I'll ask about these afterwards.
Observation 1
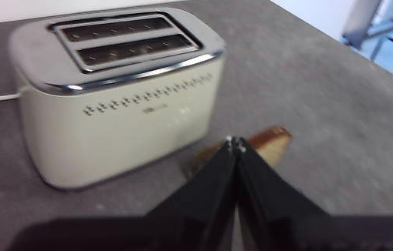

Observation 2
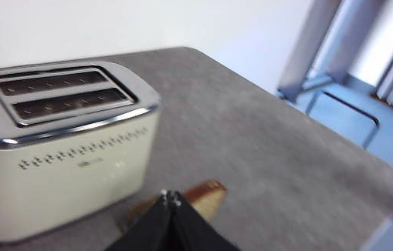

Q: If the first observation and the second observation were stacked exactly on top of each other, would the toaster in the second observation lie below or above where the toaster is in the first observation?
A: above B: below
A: B: below
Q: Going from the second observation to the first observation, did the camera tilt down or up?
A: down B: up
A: A: down
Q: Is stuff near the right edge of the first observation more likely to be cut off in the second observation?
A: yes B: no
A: B: no
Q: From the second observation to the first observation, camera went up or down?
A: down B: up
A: A: down
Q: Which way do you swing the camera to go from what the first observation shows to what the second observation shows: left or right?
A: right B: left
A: A: right
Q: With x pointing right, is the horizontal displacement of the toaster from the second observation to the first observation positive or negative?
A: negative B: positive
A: B: positive
